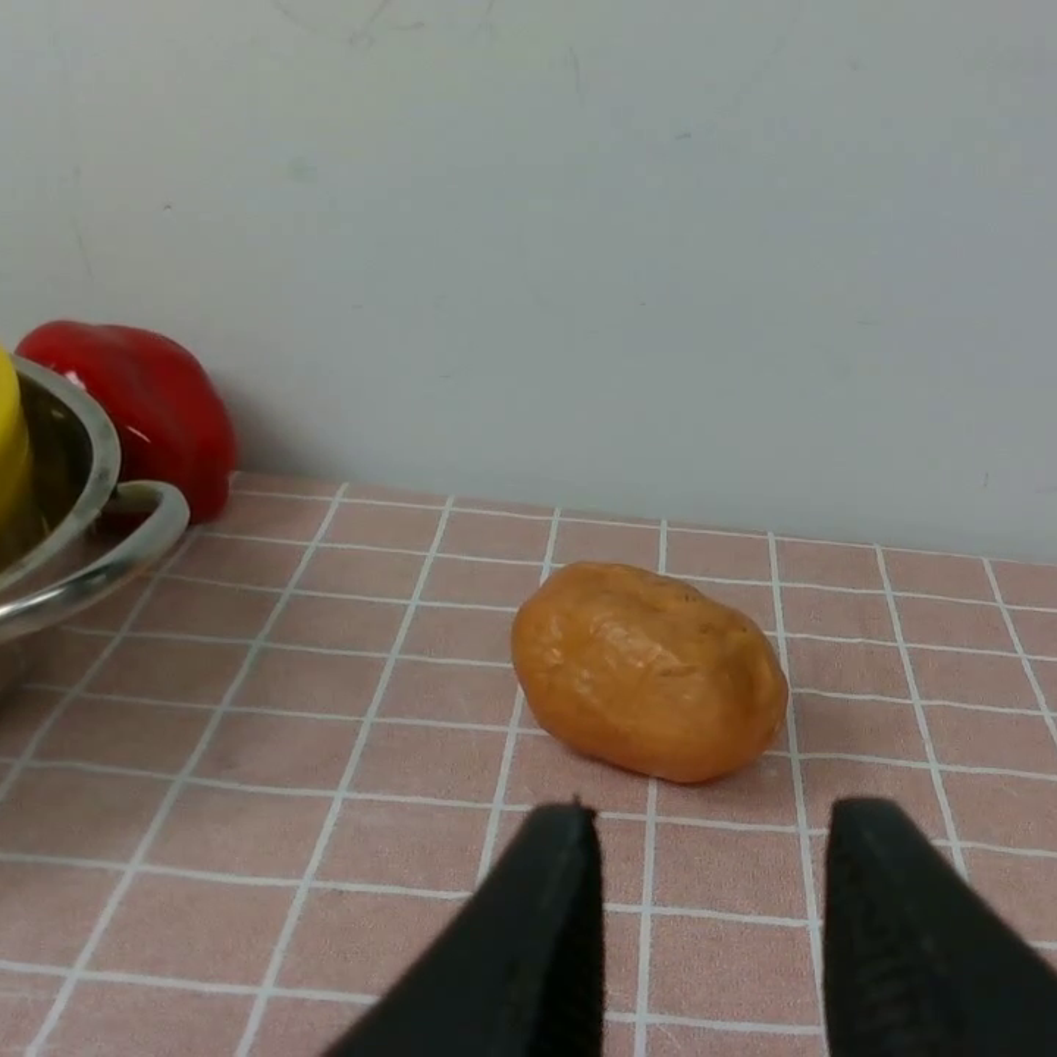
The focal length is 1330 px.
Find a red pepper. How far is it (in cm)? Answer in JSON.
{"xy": [126, 364], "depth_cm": 53.3}
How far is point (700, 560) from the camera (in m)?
0.568
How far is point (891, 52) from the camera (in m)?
0.515
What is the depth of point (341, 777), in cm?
42.1
